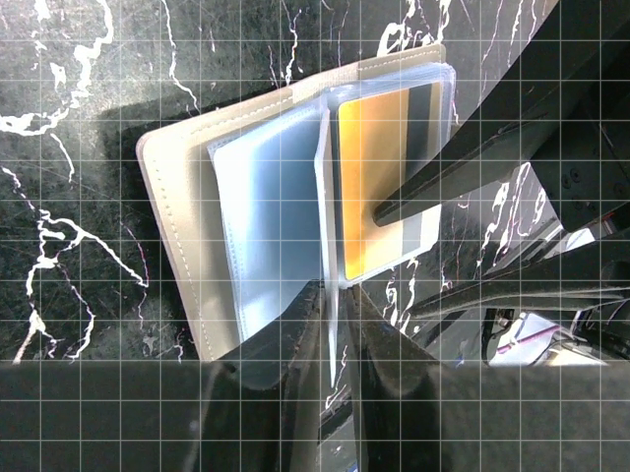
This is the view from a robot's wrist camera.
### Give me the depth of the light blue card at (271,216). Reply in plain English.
Roughly 154 millimeters from the viewpoint.

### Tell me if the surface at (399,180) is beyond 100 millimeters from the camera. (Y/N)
Y.

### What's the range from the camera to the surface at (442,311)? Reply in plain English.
Close to 168 millimeters.

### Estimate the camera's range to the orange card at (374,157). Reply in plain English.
Around 178 millimeters.

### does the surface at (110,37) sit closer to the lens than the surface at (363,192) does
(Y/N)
Y.

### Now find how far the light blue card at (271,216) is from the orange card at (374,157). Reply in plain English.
Roughly 54 millimeters.

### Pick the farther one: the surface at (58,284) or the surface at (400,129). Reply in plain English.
My answer is the surface at (400,129).

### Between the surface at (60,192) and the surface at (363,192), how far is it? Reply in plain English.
Around 110 millimeters, point to point.

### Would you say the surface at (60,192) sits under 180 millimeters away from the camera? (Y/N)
Y.

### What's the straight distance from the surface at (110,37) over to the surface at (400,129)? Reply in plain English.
110 millimeters

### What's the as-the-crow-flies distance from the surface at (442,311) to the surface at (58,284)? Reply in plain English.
I'd say 133 millimeters.

